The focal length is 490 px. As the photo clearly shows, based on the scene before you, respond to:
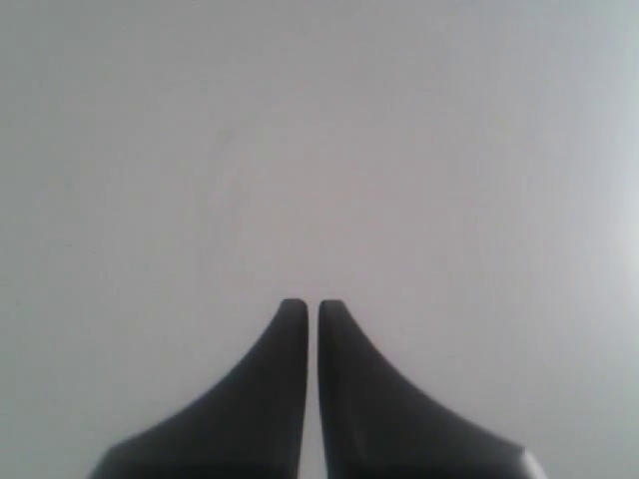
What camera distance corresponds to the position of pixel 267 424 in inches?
2.42

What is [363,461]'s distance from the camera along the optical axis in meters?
0.052

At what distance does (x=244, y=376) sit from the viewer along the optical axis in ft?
0.254

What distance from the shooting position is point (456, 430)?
0.058 m

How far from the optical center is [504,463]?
0.049 meters

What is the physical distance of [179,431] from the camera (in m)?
0.060

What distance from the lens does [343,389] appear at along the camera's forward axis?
0.241ft

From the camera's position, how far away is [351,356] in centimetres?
8.3

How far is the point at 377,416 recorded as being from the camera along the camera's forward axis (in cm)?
6.3
